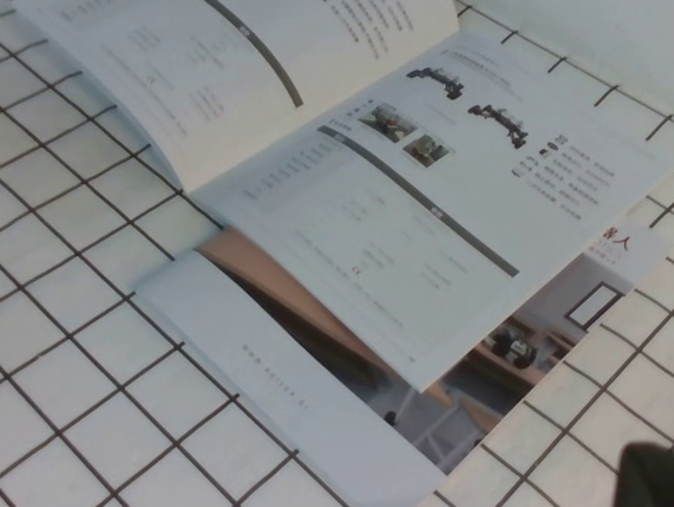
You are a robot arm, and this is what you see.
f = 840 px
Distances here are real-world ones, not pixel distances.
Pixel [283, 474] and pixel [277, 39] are 326 millimeters apart.
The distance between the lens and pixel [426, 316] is 509 millimeters.
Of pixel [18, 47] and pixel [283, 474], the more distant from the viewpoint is pixel [18, 47].
